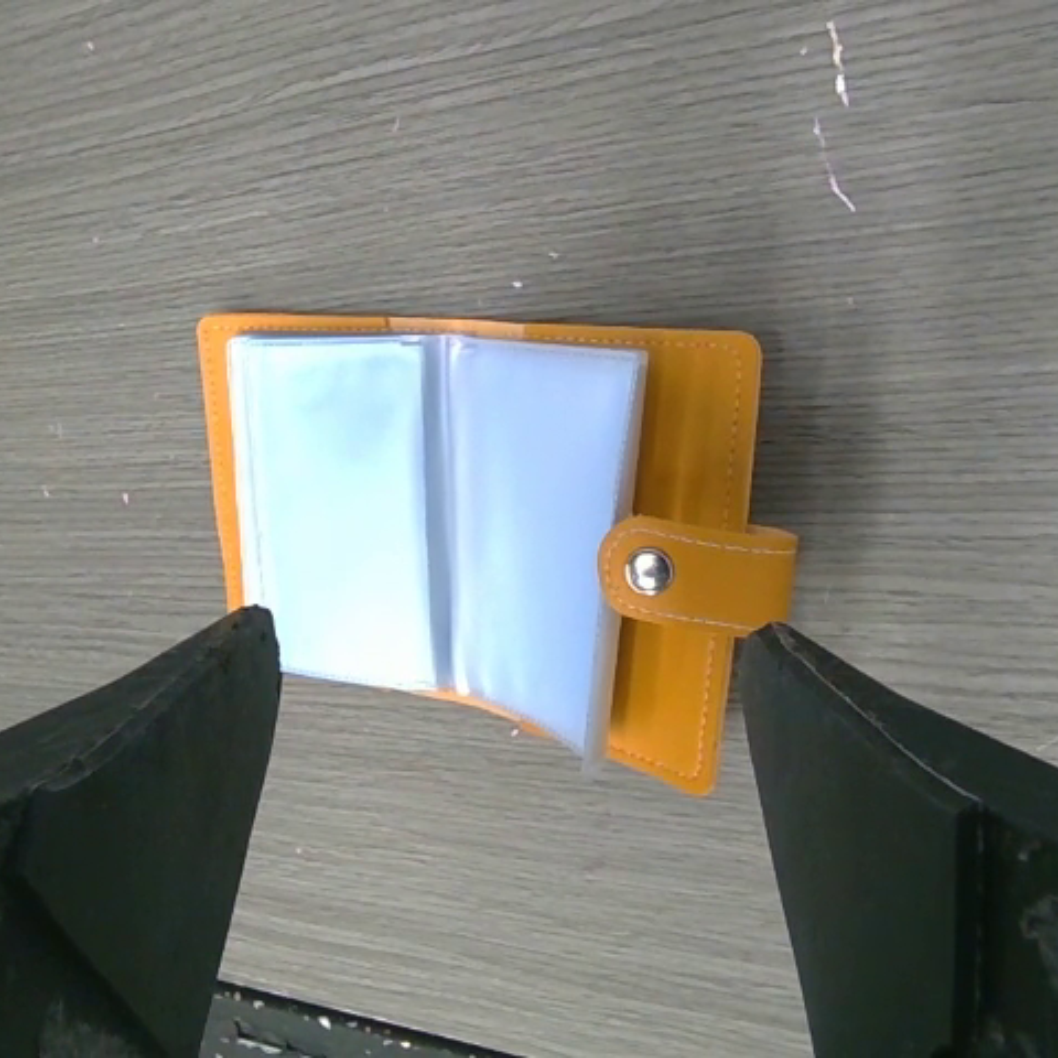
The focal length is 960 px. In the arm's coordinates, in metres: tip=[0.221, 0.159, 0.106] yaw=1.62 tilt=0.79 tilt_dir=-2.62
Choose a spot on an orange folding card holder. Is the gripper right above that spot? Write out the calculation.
Orange folding card holder: pixel (719, 600)
Where the gripper would land: (616, 571)
Gap right in the image ≈ 0.021 m
Gap up in the image ≈ -0.005 m
Image right, in the arm's axes = (cos(yaw), sin(yaw)) = (cos(1.62), sin(1.62)) = (-0.049, 0.999)
Image up, in the arm's axes = (-sin(yaw), cos(yaw)) = (-0.999, -0.049)
Move = gap right × image right + gap up × image up = 0.021 × (-0.049, 0.999) + (-0.005) × (-0.999, -0.049) = (0.004, 0.021) m
Goal = tip + move = (0.221, 0.159) + (0.004, 0.021) = (0.225, 0.180) m
Length of the move = √(0.004² + 0.021²) = 0.021 m
Lined up (within 0.02 m)? 0.021 ≥ 0.02, so no
